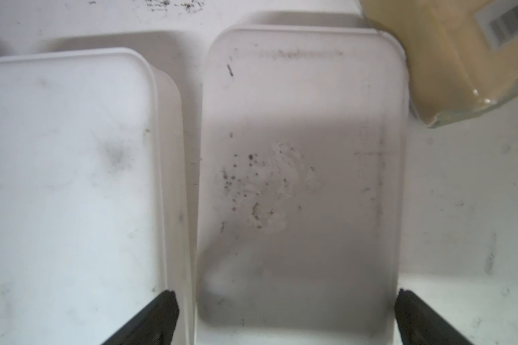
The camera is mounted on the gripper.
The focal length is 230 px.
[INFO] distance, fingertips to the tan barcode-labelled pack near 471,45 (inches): 4.5
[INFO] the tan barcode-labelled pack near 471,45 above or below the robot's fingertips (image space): above
